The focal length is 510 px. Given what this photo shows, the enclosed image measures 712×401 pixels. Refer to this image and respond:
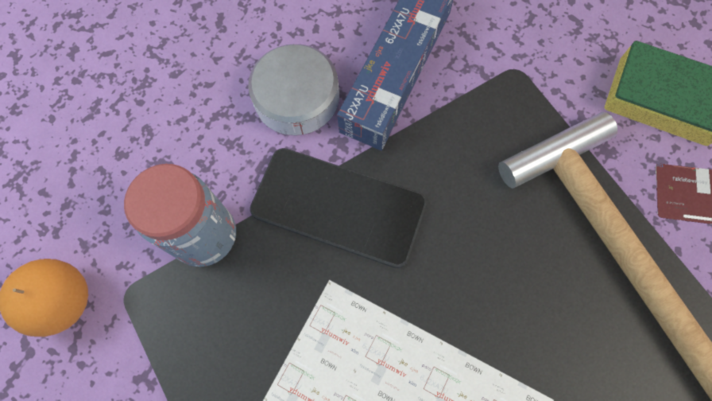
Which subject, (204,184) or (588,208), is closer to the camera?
(204,184)

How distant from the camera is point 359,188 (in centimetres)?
47.2

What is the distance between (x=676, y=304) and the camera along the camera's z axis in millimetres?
417

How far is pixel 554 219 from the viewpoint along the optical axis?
0.468m

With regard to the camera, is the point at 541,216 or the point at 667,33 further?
the point at 667,33

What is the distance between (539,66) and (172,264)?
1.329ft

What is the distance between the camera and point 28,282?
0.401 m

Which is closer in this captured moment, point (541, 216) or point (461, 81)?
point (541, 216)

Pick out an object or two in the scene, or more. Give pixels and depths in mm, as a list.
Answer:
- hammer (614, 232): 439 mm
- jar (179, 215): 365 mm
- can (294, 89): 478 mm

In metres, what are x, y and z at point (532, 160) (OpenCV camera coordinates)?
(0.158, -0.036, 0.458)

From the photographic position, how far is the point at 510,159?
0.463 meters

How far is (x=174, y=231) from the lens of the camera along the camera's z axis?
0.363m

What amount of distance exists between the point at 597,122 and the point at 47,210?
1.696 feet

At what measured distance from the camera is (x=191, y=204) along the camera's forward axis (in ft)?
1.206

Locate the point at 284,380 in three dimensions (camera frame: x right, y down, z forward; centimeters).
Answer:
(-6.0, 15.0, 42.8)

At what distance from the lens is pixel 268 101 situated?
1.556 ft

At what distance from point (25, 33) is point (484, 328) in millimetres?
554

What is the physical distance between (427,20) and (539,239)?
232 mm
